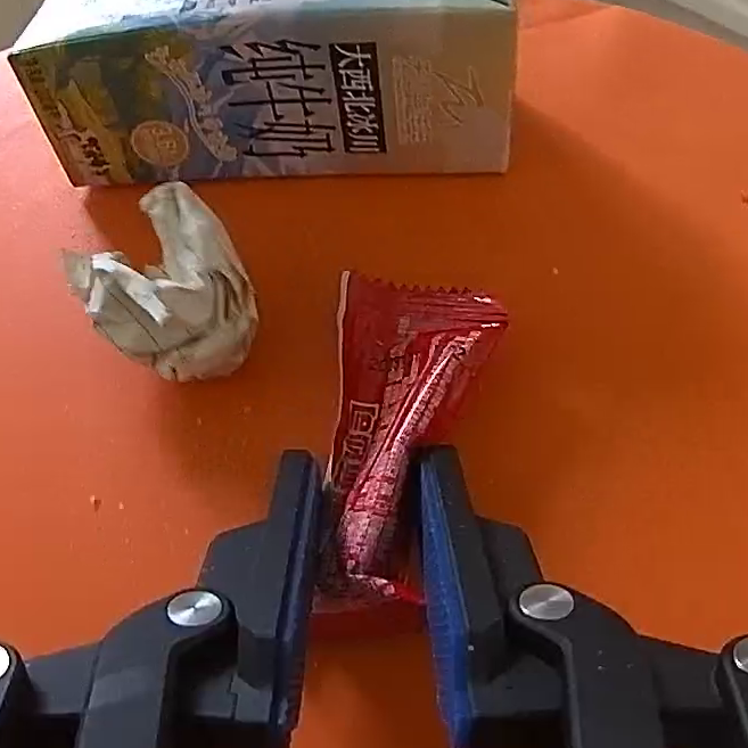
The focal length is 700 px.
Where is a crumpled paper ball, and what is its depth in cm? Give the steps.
Pixel: (173, 302)
Edges: (109, 343), (235, 247)
Size in pixels = √((235 − 109)² + (343 − 247)²) = 158 px
Real size ≈ 3.3 cm
Depth = focal length × real size ÷ size in pixels = 700 × 3.3 ÷ 158 = 14.6 cm
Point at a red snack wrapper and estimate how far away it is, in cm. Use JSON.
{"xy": [412, 387], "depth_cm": 12.5}
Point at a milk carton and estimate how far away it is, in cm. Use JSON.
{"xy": [287, 91], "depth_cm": 16.0}
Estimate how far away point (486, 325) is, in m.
0.132
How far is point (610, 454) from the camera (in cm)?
13.2
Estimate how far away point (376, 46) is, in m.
0.147
